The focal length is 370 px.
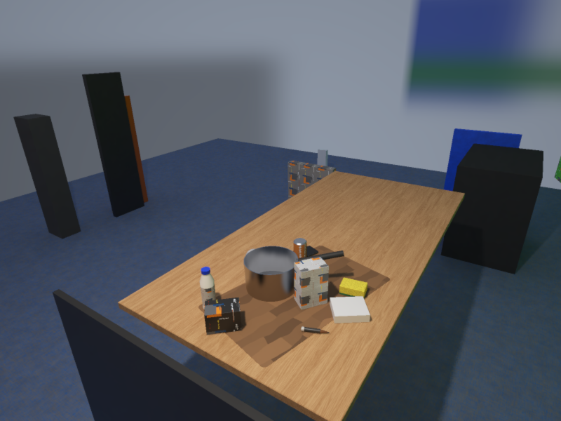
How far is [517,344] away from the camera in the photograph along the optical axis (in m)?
2.194

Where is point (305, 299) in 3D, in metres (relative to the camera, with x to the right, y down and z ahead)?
(0.084, 0.301, 1.241)

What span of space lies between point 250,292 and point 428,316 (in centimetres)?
160.9

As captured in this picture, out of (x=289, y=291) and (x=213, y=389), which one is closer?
(x=213, y=389)

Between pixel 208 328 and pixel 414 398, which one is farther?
pixel 414 398

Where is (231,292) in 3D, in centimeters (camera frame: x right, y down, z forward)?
(-18.0, 30.2, 135.1)

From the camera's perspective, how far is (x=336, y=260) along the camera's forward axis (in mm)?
1538

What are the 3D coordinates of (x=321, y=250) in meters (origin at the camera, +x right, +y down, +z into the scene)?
(0.182, 0.175, 1.620)

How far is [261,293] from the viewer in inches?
50.69

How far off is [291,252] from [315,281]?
0.200 meters

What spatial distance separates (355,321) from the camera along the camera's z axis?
1190 millimetres

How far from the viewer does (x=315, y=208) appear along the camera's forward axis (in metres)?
2.045

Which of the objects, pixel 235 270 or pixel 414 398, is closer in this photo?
pixel 235 270

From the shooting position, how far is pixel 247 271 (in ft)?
4.230

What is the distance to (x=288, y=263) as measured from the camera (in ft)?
4.677

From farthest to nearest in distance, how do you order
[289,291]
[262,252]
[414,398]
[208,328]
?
[414,398] > [262,252] > [289,291] > [208,328]

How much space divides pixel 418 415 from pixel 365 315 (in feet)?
3.229

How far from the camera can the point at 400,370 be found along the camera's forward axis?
2033 mm

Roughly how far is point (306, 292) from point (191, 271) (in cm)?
51.8

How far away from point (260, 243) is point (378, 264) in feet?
1.739

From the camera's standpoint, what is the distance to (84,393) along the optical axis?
1.934 m

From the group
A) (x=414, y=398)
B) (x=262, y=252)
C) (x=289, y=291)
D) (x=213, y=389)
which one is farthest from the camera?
(x=414, y=398)

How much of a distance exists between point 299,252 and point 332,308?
277mm
